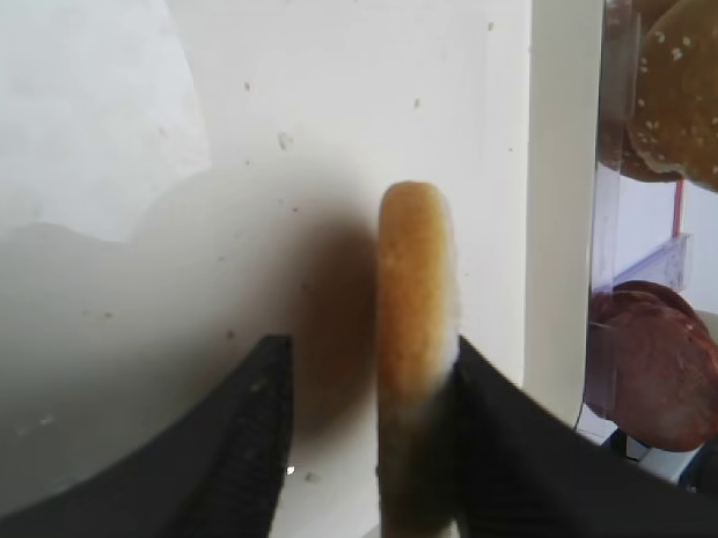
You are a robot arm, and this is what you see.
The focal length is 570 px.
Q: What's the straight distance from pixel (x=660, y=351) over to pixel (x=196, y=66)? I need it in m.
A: Close to 0.209m.
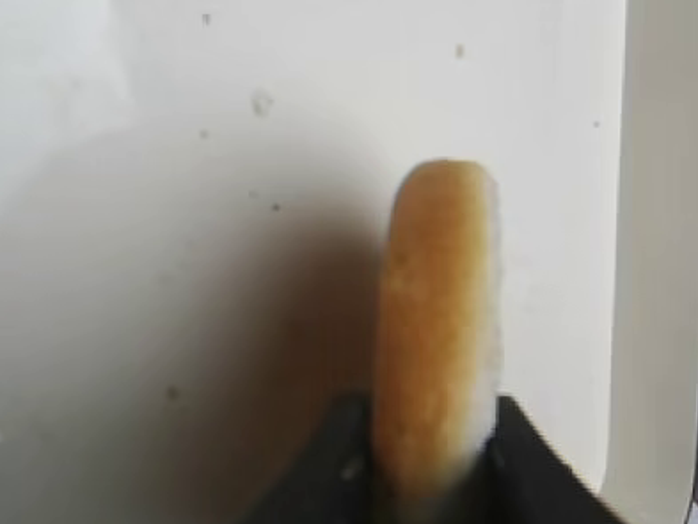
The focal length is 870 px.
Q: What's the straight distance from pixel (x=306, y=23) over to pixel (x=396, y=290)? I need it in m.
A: Close to 0.070m.
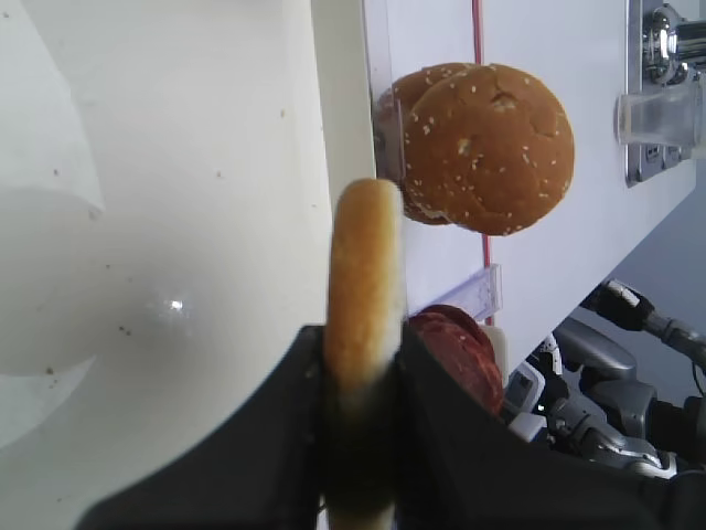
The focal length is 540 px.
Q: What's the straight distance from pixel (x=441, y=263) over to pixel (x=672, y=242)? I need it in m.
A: Close to 1.501m.
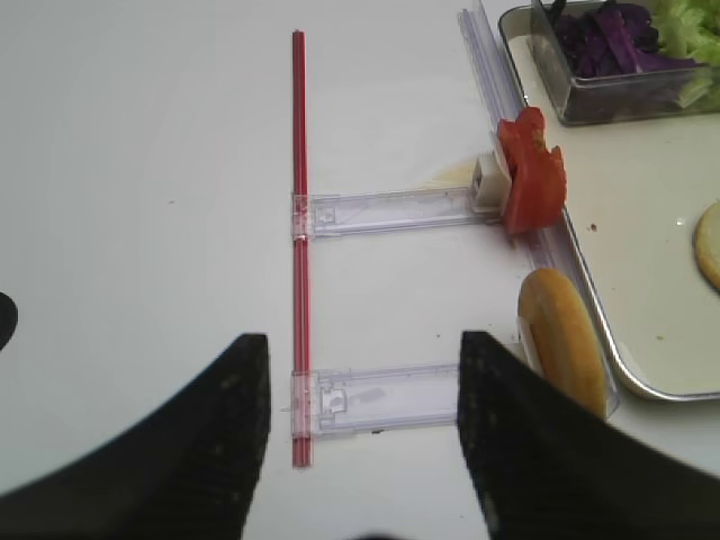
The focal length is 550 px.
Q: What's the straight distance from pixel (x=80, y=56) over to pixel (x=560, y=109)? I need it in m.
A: Close to 0.444m.
